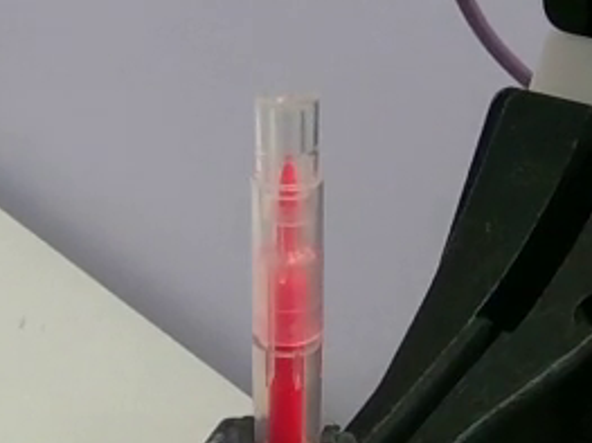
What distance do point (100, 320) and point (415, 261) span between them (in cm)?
28.6

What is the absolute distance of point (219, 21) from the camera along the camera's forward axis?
0.80 m

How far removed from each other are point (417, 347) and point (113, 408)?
56.7cm

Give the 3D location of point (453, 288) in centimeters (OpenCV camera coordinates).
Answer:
(3.3, 1.4, 18.2)

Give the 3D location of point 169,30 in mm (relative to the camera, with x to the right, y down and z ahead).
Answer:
(-110, -165, 813)

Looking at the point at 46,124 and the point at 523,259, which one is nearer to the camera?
the point at 523,259

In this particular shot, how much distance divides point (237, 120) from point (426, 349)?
0.65 metres

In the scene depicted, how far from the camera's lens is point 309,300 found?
11.6 cm

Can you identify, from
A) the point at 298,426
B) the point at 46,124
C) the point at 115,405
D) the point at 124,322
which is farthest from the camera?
the point at 46,124

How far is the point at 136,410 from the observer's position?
2.336 ft

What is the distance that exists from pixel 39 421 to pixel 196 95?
32.5 centimetres

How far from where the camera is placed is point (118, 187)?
86.1cm

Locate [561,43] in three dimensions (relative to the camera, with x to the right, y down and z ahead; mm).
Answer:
(63, -42, 216)

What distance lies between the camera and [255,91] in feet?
2.61

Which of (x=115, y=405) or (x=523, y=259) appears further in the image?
(x=115, y=405)

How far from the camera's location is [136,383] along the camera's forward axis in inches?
29.31

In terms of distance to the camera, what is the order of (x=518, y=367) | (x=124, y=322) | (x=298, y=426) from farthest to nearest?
(x=124, y=322) > (x=518, y=367) > (x=298, y=426)

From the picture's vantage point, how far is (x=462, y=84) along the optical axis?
28.95 inches

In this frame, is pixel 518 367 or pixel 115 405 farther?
pixel 115 405

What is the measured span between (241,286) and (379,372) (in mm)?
152

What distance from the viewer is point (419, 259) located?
77.5 cm

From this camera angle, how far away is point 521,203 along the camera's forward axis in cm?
18.7

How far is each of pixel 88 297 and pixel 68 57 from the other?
0.733 ft
